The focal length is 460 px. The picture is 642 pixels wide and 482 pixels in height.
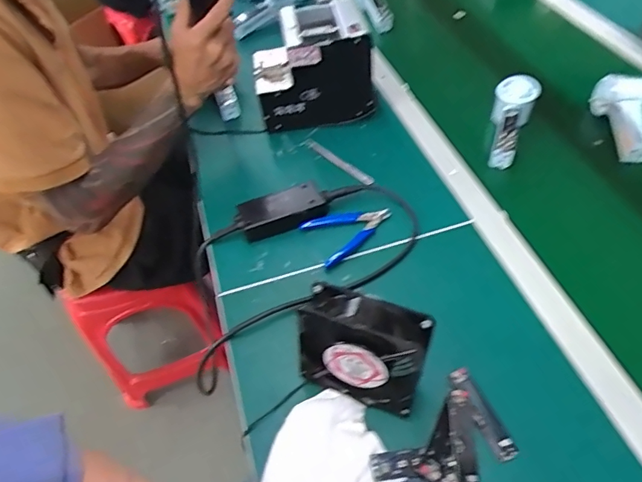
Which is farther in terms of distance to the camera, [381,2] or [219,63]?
[381,2]

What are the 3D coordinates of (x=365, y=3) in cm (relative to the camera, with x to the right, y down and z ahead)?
(10.0, -52.9, 103.1)

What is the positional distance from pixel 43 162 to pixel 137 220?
24.6cm

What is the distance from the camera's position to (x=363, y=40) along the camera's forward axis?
670mm

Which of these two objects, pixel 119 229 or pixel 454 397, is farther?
pixel 119 229

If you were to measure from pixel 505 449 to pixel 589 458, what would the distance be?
8.8cm

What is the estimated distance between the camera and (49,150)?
57.9 cm

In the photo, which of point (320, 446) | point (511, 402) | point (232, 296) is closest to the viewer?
point (320, 446)

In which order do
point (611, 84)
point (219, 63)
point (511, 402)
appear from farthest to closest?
point (611, 84) → point (219, 63) → point (511, 402)

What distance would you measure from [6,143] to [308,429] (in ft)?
1.573

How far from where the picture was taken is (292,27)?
69.8cm

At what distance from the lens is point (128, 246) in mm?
844

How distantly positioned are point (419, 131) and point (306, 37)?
0.241m

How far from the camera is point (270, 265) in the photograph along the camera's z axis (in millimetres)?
604

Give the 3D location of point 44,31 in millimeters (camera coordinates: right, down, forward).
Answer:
(-380, -289, 636)

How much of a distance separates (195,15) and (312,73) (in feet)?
0.596

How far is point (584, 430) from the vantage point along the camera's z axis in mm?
462

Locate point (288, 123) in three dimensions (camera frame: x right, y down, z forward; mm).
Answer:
(-55, -196, 771)

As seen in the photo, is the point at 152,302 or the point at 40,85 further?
the point at 152,302

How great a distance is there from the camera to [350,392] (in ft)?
1.574

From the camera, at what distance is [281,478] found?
438 mm

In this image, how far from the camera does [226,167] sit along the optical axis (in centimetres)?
77.3

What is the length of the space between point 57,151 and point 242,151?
28.2 centimetres
